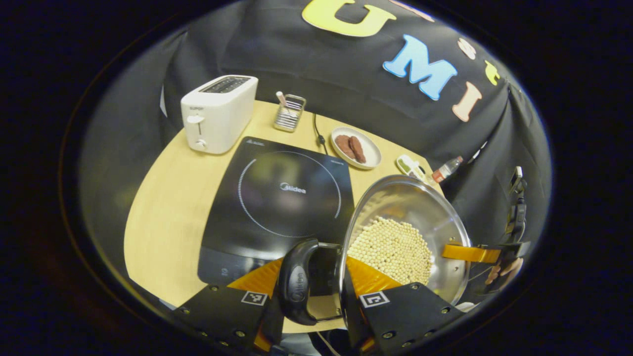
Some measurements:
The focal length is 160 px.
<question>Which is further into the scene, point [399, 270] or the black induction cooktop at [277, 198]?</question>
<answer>black induction cooktop at [277, 198]</answer>
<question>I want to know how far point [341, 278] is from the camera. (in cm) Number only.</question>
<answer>9.0</answer>
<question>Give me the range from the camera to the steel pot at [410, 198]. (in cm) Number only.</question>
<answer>22.6</answer>
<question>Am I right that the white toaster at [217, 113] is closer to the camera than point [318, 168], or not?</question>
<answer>yes</answer>
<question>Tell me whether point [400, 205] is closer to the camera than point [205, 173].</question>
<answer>yes</answer>
